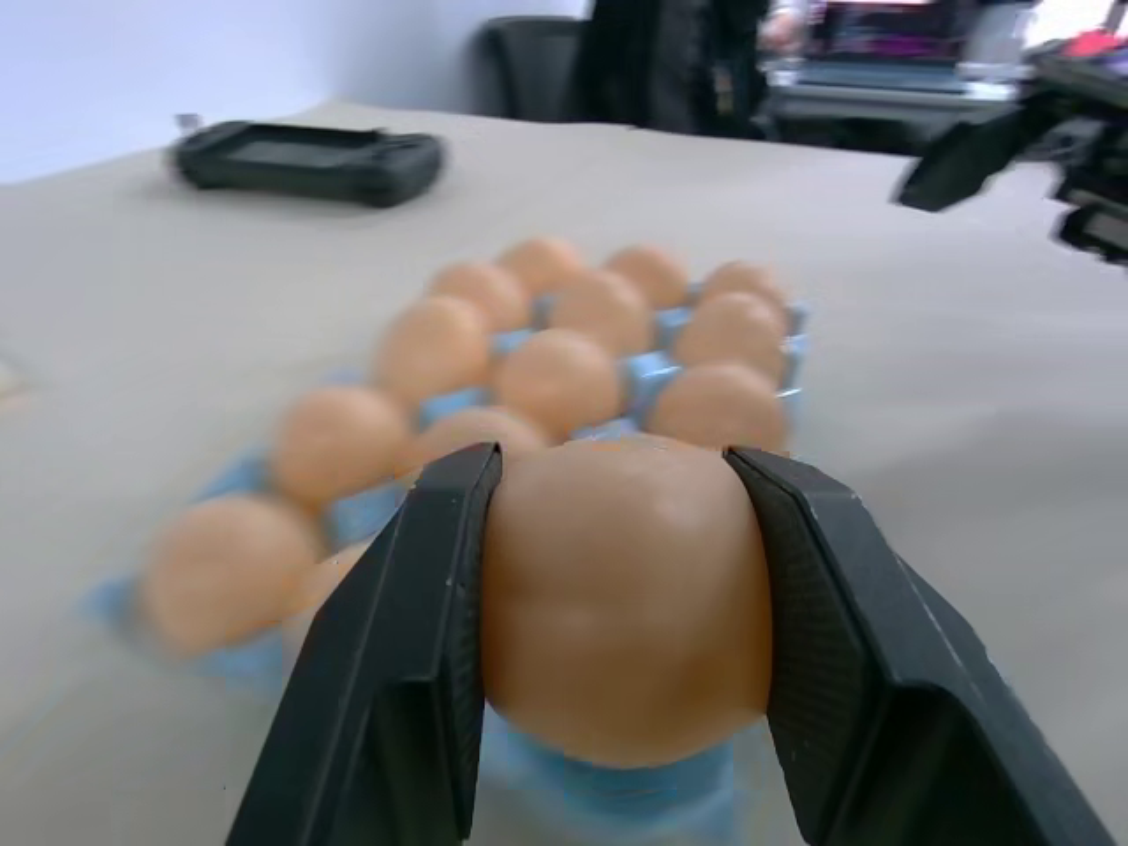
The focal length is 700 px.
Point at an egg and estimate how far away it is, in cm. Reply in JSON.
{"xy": [628, 603], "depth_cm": 7.7}
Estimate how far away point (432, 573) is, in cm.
6.8
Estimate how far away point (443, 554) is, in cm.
7.1
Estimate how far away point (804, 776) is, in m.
0.072
